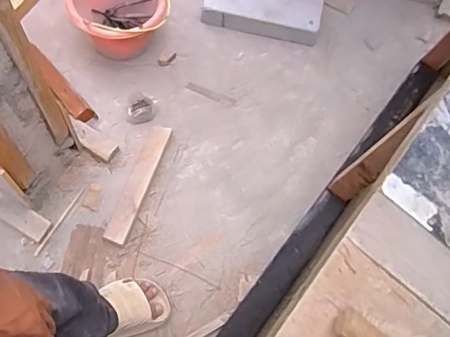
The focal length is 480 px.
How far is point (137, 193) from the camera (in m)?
1.286
